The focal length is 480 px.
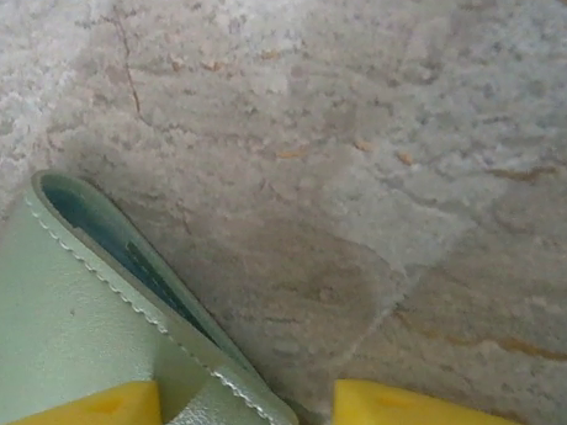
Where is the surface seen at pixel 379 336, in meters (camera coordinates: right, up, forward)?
(0.017, -0.022, 0.086)

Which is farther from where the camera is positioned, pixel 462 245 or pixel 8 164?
pixel 8 164

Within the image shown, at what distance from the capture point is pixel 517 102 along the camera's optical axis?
0.227 feet

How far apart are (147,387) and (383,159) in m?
0.057

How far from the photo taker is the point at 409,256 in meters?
0.080

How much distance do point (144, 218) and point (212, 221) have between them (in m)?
0.017

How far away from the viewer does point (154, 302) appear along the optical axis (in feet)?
0.280

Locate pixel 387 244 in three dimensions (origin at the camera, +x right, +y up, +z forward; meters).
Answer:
(0.017, -0.005, 0.081)

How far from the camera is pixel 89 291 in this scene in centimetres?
8.6

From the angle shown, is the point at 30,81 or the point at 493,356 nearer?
the point at 493,356

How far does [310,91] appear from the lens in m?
0.080

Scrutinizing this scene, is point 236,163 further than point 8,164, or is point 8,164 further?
point 8,164

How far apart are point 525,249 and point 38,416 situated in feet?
0.257

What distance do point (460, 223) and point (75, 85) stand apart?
79 millimetres

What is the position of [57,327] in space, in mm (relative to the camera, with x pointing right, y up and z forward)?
(-44, -22, 90)

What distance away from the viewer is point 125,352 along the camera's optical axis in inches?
3.44

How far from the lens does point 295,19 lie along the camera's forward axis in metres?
0.078

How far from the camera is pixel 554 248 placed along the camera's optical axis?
2.84 inches

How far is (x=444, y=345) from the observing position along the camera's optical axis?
8.2 cm

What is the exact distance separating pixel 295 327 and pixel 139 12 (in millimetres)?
66
